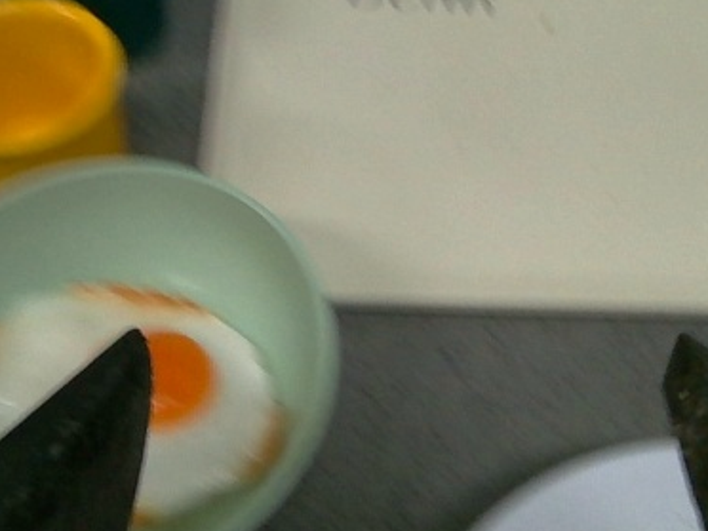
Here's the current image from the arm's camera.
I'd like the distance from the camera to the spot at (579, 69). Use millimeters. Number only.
397
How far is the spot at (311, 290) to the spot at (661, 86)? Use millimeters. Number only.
257
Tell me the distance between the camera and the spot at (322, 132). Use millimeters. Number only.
351
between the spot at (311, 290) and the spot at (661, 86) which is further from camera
spot at (661, 86)
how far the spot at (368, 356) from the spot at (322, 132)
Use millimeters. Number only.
112
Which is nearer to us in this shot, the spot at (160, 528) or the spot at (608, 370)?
spot at (160, 528)
